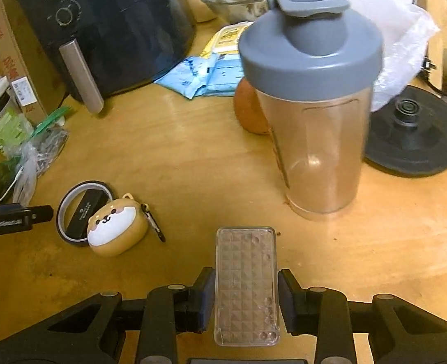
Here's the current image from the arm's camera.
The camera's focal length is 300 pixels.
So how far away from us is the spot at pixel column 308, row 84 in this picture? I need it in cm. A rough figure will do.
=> 15 cm
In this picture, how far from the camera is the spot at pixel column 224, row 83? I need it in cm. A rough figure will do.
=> 41 cm
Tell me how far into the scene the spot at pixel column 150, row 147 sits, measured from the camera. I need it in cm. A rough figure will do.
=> 42 cm
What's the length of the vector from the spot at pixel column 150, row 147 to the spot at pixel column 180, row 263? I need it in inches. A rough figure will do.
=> 7 in
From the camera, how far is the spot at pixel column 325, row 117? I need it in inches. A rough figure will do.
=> 7 in
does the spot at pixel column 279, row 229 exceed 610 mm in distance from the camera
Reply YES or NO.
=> NO
